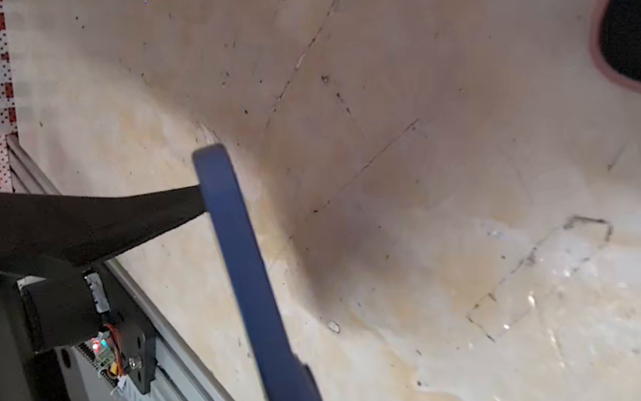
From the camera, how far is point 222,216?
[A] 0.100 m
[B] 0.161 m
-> [A]
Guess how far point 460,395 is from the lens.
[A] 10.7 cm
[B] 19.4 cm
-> [B]
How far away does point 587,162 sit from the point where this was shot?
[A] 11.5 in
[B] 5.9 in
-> [B]
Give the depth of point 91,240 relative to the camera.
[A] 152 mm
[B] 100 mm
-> [A]
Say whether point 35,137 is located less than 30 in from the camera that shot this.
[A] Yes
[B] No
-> [A]
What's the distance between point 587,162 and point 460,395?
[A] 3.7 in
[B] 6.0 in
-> [A]
